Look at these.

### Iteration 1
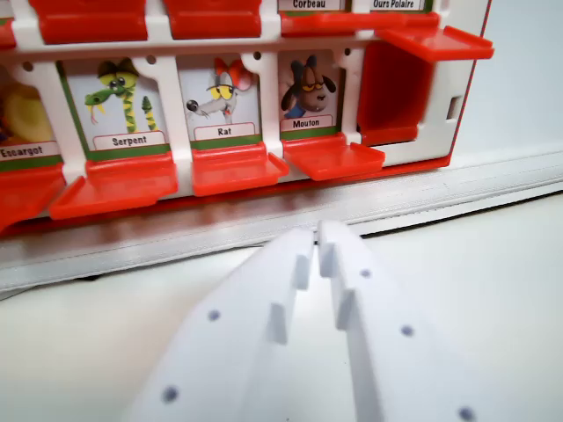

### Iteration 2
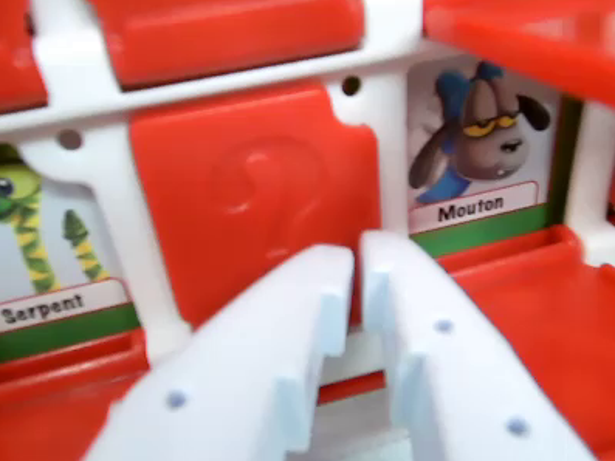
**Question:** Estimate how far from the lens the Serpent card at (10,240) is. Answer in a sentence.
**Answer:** In camera coordinates, the Serpent card at (10,240) has a depth of 6.8 centimetres.

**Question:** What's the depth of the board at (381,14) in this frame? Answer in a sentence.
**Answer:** Measured from the camera, the board at (381,14) is 5.4 centimetres away.

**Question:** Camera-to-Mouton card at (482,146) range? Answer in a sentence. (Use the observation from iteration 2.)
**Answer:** The distance between the camera and the Mouton card at (482,146) comes out to 7.8 centimetres.

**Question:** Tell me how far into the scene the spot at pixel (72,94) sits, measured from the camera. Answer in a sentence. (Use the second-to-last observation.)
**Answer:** The z-distance from the camera to the spot at pixel (72,94) is 9.3 centimetres.

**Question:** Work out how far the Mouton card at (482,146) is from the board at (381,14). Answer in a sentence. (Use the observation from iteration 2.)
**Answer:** Taking depth into account, the Mouton card at (482,146) and the board at (381,14) are 3.1 centimetres apart.

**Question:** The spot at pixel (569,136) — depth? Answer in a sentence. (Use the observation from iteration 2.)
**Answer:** The distance between the lens and the spot at pixel (569,136) is 8.1 centimetres.

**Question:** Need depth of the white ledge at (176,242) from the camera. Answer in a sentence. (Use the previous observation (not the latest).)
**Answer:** The distance between the camera and the white ledge at (176,242) comes out to 11.7 centimetres.

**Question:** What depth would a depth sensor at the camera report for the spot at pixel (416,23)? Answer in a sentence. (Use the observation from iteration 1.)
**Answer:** The distance from the camera to the spot at pixel (416,23) is 10.5 centimetres.

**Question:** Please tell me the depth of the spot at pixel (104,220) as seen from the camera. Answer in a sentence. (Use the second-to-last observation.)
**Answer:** The range from the camera to the spot at pixel (104,220) is 10.9 centimetres.

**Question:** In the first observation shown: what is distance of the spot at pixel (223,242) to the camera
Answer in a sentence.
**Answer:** The z-distance from the camera to the spot at pixel (223,242) is 12.2 centimetres.

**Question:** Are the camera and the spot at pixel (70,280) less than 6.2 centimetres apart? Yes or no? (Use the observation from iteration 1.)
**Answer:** No.

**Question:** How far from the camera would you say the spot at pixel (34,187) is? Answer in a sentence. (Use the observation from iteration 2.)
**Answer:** The distance from the camera to the spot at pixel (34,187) is 6.5 centimetres.

